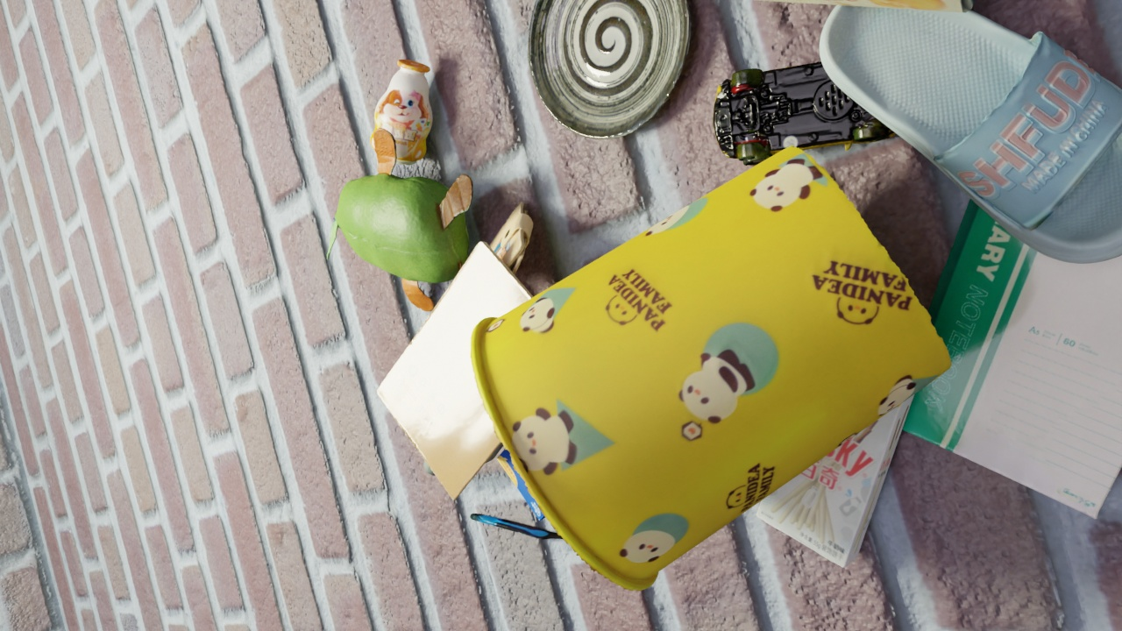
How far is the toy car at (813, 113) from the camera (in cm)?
61.0
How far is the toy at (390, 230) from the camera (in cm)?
89.0
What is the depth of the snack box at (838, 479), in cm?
65.0
